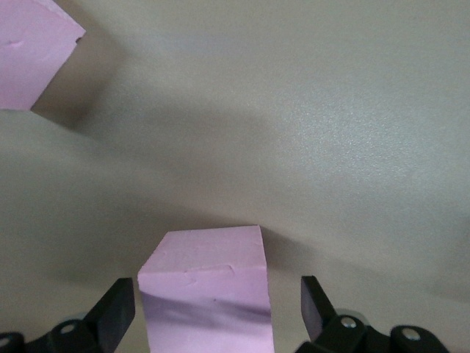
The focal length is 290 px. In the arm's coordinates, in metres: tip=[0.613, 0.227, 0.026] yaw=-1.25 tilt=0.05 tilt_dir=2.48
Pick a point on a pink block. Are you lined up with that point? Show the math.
Pink block: at (203, 281)
Spot straight below the gripper: (217, 281)
Gap right in the image ~ -0.004 m
Gap up in the image ~ 0.015 m
Image right, in the arm's axes = (cos(yaw), sin(yaw)) = (cos(-1.25), sin(-1.25)) = (0.315, -0.949)
Image up, in the arm's axes = (-sin(yaw), cos(yaw)) = (0.949, 0.315)
Move = gap right * image right + gap up * image up = -0.004 * (0.315, -0.949) + 0.015 * (0.949, 0.315) = (0.013, 0.009) m
Target = tip + move = (0.613, 0.227) + (0.013, 0.009) = (0.626, 0.236) m
Length of the move = sqrt(0.013**2 + 0.009**2) = 0.016 m
Lined up (within 0.02 m)? 0.016 < 0.02, so yes
